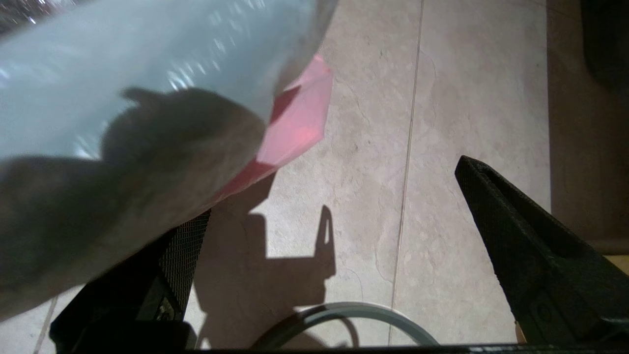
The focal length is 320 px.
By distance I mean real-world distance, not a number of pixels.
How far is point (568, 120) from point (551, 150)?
68 millimetres

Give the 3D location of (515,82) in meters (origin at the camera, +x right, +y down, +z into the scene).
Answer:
(0.294, -0.139, 0.459)

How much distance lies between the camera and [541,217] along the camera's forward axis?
0.291 feet

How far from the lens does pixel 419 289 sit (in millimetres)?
350

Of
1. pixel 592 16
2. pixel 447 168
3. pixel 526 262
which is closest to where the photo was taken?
pixel 526 262

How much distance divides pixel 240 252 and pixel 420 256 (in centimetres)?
20.0

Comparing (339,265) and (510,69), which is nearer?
(339,265)

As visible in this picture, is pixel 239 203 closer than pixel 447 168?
Yes

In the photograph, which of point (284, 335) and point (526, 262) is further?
point (284, 335)

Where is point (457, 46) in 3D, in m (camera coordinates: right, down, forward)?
(0.203, -0.184, 0.444)

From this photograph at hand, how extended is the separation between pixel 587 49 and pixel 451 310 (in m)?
0.499

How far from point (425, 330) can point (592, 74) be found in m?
0.499

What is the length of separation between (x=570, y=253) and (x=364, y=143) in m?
0.298

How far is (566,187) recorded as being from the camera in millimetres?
438

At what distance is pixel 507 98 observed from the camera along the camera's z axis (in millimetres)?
448

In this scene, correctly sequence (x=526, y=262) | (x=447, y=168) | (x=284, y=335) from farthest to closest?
(x=447, y=168) > (x=284, y=335) > (x=526, y=262)

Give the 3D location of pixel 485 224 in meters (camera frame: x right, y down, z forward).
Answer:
(0.058, 0.016, 0.106)

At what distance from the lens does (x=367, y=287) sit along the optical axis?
1.100 feet

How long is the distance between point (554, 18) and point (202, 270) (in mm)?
649

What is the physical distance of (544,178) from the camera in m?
0.432

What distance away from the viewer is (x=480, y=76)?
1.455 ft

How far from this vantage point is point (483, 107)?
1.416 feet

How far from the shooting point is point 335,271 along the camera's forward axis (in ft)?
1.081
